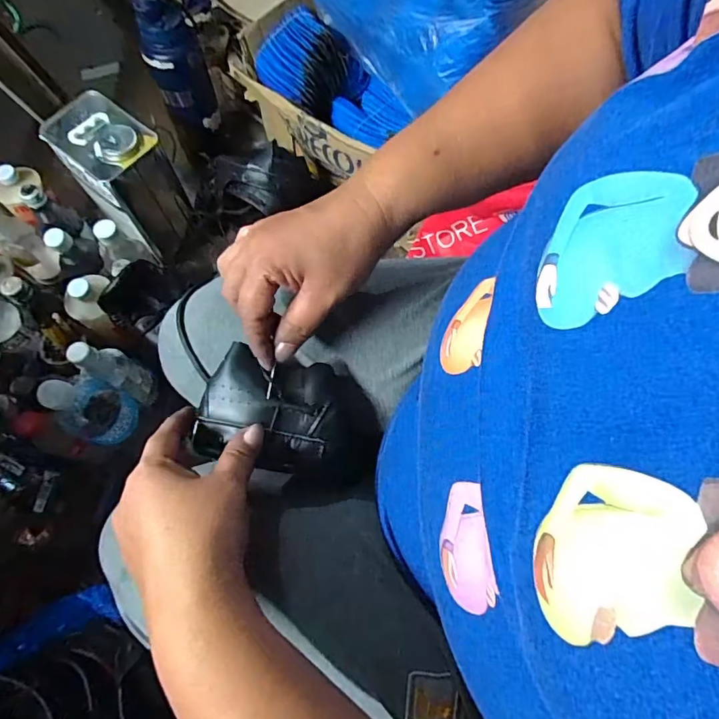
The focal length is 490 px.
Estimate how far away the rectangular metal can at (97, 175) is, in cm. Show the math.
Edges: (45, 120), (162, 258)
Real size ≈ 29.0 cm
Size in pixels = √((162 - 45)² + (258 - 120)²) = 181 px
Distance from the camera = focal length × real size / size in pixels = 490 × 29.0 / 181 = 78.5 cm
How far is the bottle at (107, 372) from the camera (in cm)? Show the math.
Edges: (69, 345), (157, 393)
Real size ≈ 14.4 cm
Size in pixels = √((157 - 69)² + (393 - 345)²) = 100 px
Distance from the camera = focal length × real size / size in pixels = 490 × 14.4 / 100 = 70.6 cm
